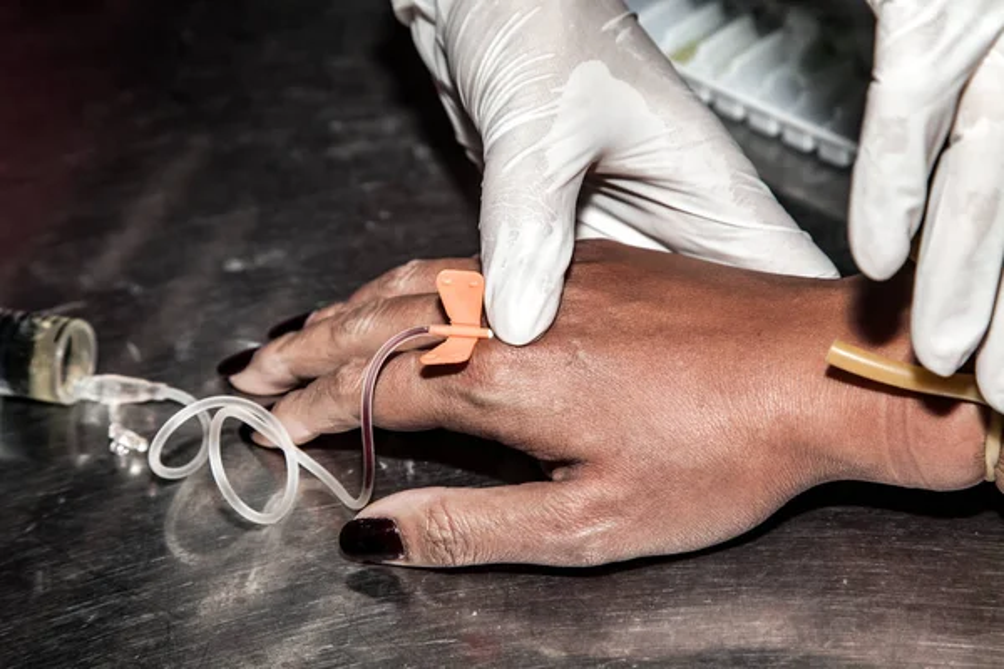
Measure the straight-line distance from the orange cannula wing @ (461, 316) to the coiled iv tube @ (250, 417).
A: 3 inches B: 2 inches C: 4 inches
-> A
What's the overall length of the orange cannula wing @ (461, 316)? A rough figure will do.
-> 1 inch
